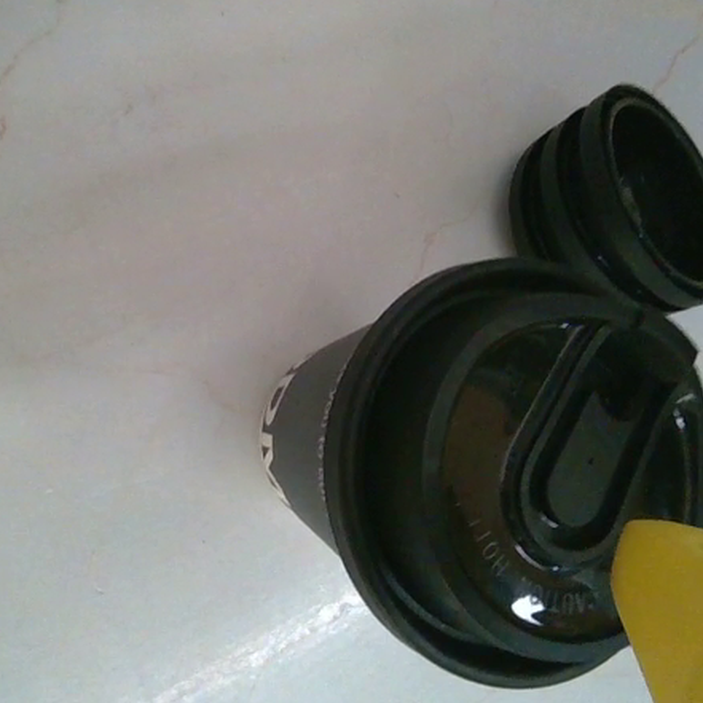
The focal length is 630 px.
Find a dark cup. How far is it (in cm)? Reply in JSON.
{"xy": [471, 447], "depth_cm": 11.4}
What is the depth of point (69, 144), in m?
0.215
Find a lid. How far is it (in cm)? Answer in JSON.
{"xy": [616, 200], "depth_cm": 21.1}
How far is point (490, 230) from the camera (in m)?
0.266
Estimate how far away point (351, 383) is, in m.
0.125
